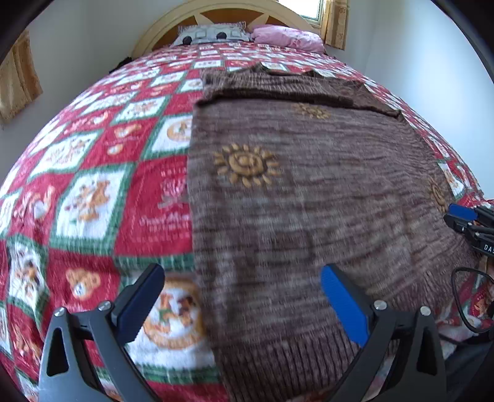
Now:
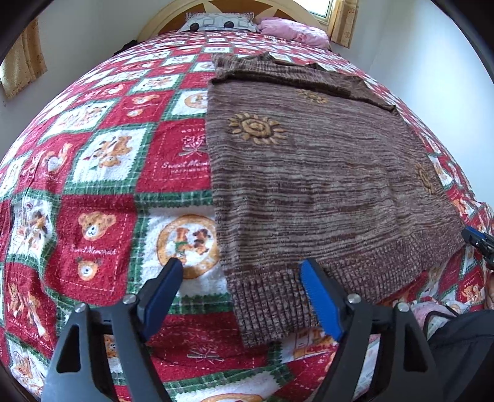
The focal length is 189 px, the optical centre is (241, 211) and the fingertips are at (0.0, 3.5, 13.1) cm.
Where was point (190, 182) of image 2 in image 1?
[169, 244]
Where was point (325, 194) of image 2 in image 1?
[329, 245]
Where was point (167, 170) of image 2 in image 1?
[146, 227]
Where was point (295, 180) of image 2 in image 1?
[293, 232]
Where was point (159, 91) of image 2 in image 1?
[142, 120]
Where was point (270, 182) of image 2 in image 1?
[263, 239]
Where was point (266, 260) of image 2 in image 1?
[257, 334]
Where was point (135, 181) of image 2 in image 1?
[113, 241]
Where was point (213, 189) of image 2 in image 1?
[195, 254]
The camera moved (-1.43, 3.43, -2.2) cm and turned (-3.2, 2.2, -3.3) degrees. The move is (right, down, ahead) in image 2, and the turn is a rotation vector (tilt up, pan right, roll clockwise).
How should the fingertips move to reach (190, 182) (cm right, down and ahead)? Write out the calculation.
Same point in image 1: (169, 244)
Lens distortion: small
With the camera's turn undone = (169, 244) rotated by (3.2, -2.2, 3.3) degrees = (160, 229)
Disparity in y = 229 - 182 = 47 px
Pixels from centre = 229 - 211 = 18 px
Depth = (focal length * move down - pixels from centre * move ahead) / disparity = (189 * 3.43 - 18 * (-2.2)) / 47 = (648.27 - (-39.6)) / 47 = 687.87 / 47 = 14.6 cm
Right of the camera ≈ -4.1 cm
Down from the camera ≈ -2.3 cm
From the fingertips = (right, down, depth) - fingertips = (-4.1, -2.3, 14.6) - (0.0, 3.5, 13.1) = (-4.1, -5.8, 1.5) cm
Is that point where the fingertips would close? no
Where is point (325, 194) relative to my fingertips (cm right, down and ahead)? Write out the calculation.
Same point in image 1: (329, 245)
Lens distortion: too large to triangulate
Depth by eye ≈ 14.6 cm
Right of the camera ≈ 7.0 cm
Down from the camera ≈ -1.4 cm
From the fingertips = (right, down, depth) - fingertips = (7.0, -1.4, 14.6) - (0.0, 3.5, 13.1) = (7.0, -4.9, 1.5) cm
Is that point where the fingertips would close? no
